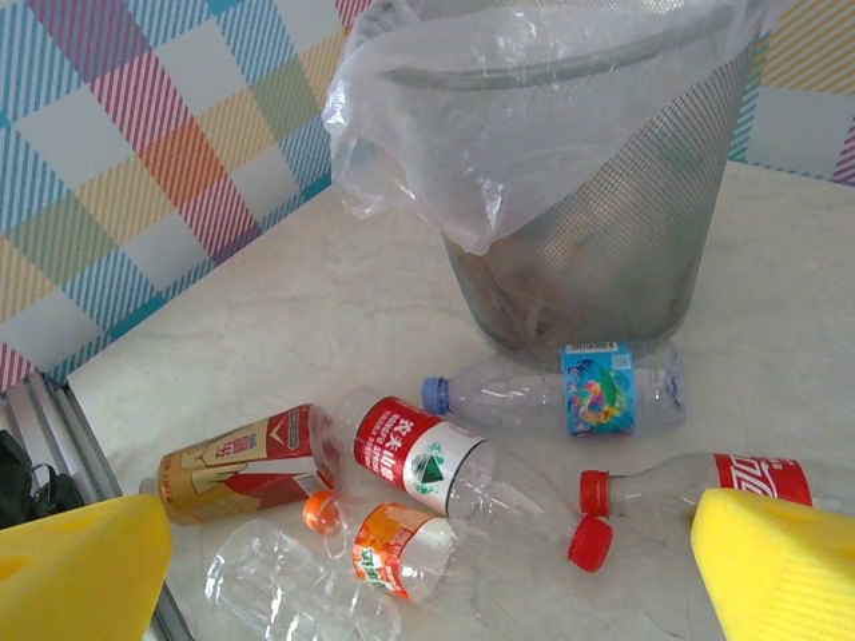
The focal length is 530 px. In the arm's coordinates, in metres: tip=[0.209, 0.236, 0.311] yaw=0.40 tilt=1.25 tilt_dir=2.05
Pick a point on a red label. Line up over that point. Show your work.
Red label: at (767, 477)
Spot straight below the gripper: below the picture
Gap right in the picture ≈ 0.148 m
Gap up in the picture ≈ 0.110 m
Picture right, in the arm's axes = (cos(yaw), sin(yaw)) = (cos(0.40), sin(0.40)) = (0.921, 0.389)
Picture up, in the arm's axes = (-sin(yaw), cos(yaw)) = (-0.389, 0.921)
Move = gap right × picture right + gap up × picture up = 0.148 × (0.921, 0.389) + 0.110 × (-0.389, 0.921) = (0.094, 0.159) m
Target = tip + move = (0.209, 0.236) + (0.094, 0.159) = (0.303, 0.395) m
Length of the move = √(0.094² + 0.159²) = 0.185 m
Lined up before moving (within 0.02 m)? 0.185 ≥ 0.02, so no
